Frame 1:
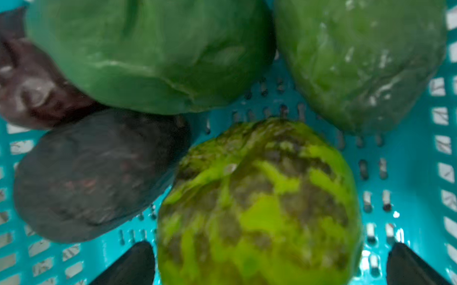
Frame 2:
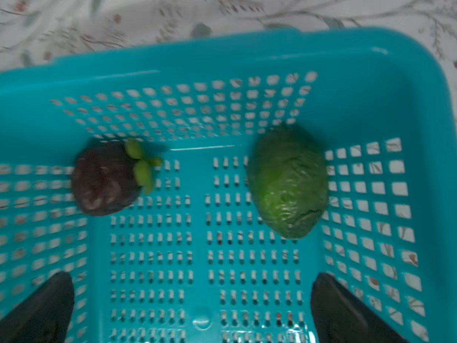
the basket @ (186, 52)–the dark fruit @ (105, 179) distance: 11.5 centimetres
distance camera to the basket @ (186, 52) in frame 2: 12.2 centimetres
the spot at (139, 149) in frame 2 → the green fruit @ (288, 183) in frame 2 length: 11.9 centimetres
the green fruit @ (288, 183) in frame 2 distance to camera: 17.8 centimetres
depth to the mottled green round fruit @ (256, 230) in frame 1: 7.1 centimetres
